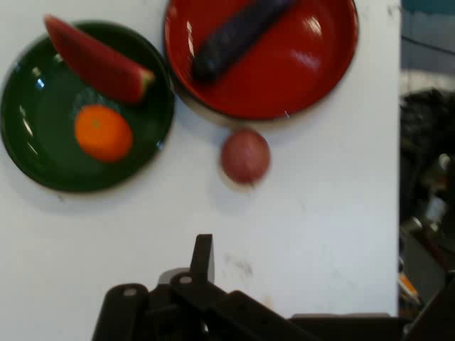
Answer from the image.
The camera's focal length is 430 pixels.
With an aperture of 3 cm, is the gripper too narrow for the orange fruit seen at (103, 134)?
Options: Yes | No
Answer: Yes
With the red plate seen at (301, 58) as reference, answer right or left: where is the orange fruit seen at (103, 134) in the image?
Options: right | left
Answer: left
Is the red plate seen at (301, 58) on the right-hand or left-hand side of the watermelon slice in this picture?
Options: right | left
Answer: right
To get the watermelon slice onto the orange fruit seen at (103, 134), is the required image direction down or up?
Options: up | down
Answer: down
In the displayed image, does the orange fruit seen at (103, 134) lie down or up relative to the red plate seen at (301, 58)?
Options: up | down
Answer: down
